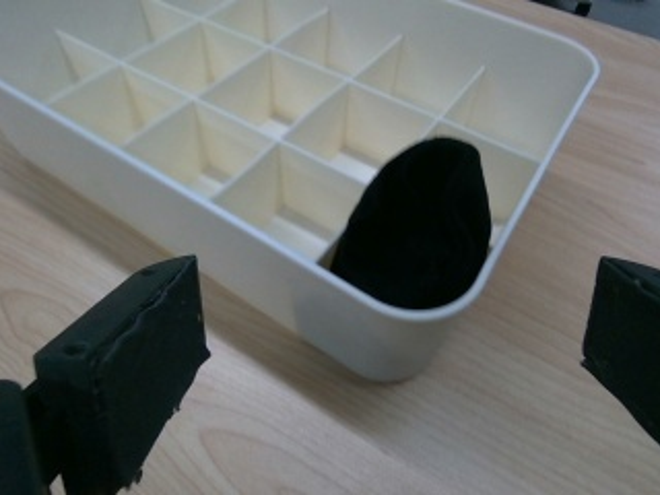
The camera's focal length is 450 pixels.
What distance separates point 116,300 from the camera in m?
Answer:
Roughly 0.074 m
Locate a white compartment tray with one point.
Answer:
236,256
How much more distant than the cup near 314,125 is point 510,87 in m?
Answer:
Cup not visible
